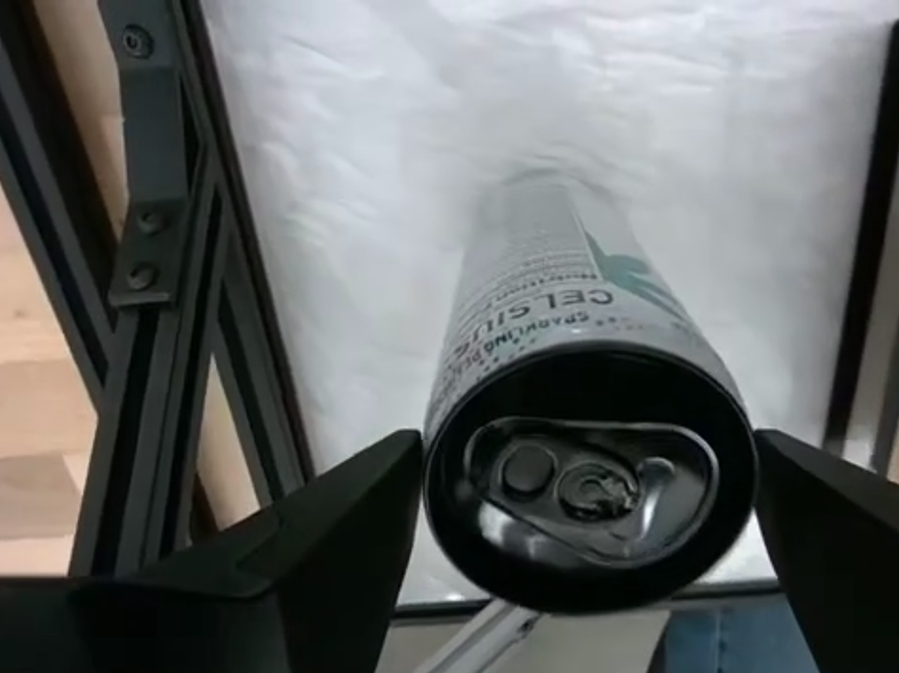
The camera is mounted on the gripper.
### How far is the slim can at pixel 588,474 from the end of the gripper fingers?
1.0 centimeters

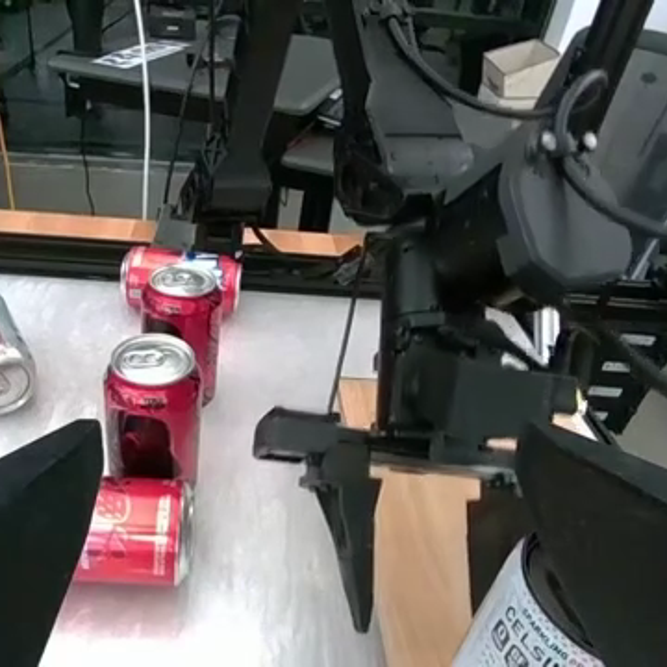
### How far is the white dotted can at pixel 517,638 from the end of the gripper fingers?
14.0 centimeters

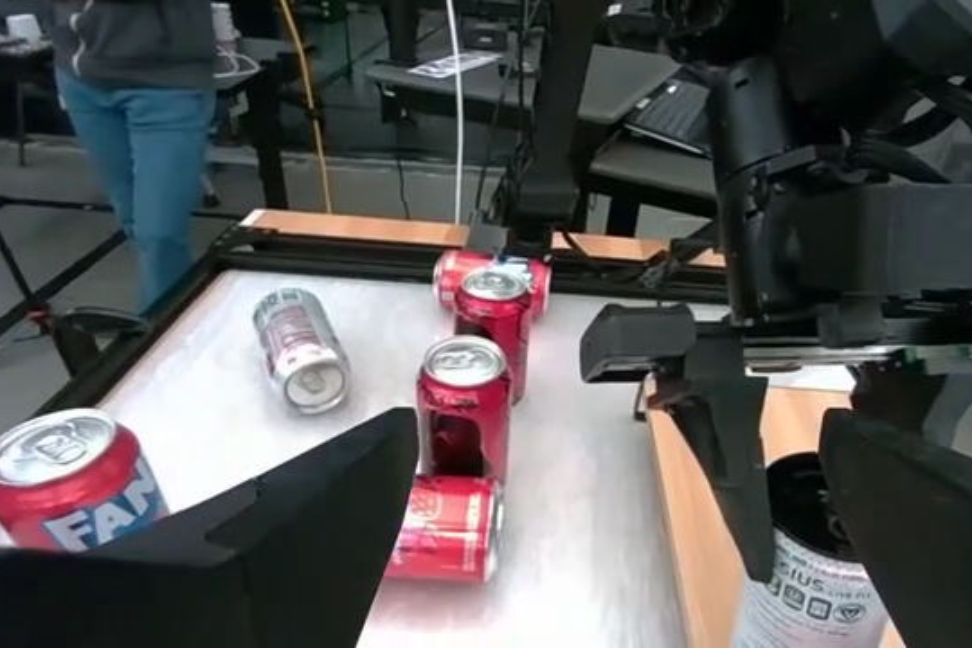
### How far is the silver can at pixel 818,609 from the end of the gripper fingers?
15.2 centimeters

